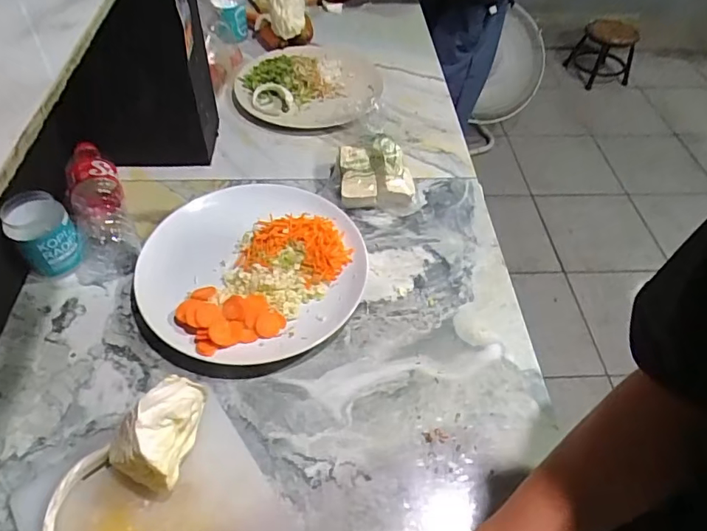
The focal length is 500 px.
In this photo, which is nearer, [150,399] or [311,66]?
[150,399]

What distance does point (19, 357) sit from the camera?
52.9 centimetres

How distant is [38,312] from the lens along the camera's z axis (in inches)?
22.27

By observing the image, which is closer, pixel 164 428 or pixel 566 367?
pixel 164 428

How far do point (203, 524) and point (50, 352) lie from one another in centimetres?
25.5

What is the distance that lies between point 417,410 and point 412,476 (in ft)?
0.213

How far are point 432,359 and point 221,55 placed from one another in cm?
63.1

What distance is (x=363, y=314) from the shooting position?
588 millimetres

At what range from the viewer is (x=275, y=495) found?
463 mm

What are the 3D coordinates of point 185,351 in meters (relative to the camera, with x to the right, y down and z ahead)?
(-0.174, 0.089, 0.519)

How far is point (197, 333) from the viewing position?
20.98 inches

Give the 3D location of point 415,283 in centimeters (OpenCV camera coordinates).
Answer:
(7.6, 2.2, 62.0)

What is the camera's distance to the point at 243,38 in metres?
0.916

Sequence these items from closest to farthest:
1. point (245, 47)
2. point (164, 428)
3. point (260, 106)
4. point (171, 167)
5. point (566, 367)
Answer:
1. point (164, 428)
2. point (171, 167)
3. point (260, 106)
4. point (245, 47)
5. point (566, 367)

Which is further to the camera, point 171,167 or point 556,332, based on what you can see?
point 556,332

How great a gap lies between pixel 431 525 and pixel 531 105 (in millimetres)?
1801

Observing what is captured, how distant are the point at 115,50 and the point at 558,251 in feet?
4.933

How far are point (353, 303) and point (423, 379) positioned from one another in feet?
0.391

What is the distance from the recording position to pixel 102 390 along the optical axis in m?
0.514

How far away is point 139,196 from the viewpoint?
0.675 metres

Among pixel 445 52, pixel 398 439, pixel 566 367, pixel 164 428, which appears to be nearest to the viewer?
pixel 164 428

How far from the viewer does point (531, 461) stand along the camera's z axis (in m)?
0.496

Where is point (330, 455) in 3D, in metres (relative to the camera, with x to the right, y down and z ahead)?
(-0.022, 0.182, 0.488)
